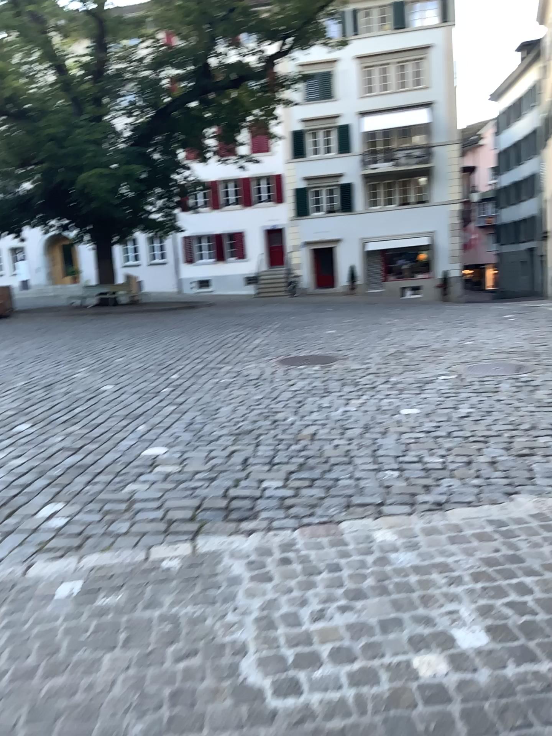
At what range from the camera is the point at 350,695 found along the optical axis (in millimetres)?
1803

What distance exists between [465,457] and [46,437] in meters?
3.11

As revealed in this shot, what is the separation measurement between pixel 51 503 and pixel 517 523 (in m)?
2.48

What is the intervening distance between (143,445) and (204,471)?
777 millimetres

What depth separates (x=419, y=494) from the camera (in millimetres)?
3322

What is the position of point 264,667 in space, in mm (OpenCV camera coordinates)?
(-33, 977, 1942)

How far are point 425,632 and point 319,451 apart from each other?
2111 mm

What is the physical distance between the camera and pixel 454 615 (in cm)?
217

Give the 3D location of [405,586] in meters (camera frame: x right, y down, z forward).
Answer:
(0.51, 0.88, 2.38)

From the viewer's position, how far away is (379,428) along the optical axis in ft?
15.1

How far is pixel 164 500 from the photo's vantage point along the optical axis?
3428mm

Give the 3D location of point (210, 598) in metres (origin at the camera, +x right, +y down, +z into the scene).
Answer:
(-0.25, 0.93, 2.37)

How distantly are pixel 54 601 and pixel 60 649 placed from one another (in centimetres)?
35

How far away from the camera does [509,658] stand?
1932 mm

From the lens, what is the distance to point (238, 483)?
3648 mm

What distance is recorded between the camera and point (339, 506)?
3236 mm

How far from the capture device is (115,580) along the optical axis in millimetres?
2549

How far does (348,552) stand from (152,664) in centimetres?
102
